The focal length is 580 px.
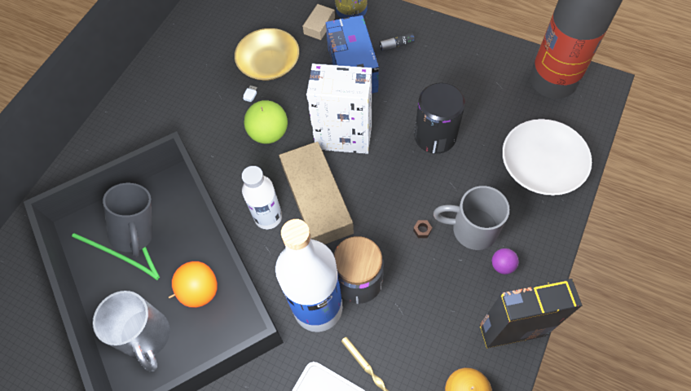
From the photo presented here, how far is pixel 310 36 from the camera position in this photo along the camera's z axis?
3.729ft

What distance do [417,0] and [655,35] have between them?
92.6cm

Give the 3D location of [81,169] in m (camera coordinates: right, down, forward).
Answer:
(-0.466, -0.045, 1.024)

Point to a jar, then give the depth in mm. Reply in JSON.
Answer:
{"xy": [359, 269], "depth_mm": 814}

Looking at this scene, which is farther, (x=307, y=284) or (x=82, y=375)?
(x=82, y=375)

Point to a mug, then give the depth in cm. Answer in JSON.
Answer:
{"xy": [481, 213], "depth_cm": 95.2}

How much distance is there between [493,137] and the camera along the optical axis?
40.18 inches

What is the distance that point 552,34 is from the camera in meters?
0.947

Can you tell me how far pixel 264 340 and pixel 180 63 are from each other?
0.588 meters

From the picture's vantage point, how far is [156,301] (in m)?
0.909

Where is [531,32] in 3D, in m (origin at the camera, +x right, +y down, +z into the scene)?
(0.726, -0.633, 2.266)

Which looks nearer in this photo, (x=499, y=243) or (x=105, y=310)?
(x=105, y=310)

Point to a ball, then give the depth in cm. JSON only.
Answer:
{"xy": [505, 261], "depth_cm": 87.9}

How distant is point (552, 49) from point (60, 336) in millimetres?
908

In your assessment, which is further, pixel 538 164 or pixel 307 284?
pixel 538 164

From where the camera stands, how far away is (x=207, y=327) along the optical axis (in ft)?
2.912

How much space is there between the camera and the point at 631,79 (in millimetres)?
1063

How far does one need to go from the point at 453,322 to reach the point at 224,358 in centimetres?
34.1

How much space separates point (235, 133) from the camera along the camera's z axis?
1045 millimetres

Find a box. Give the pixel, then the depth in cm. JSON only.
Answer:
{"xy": [318, 21], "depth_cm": 112.3}

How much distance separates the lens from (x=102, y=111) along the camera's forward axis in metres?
1.078
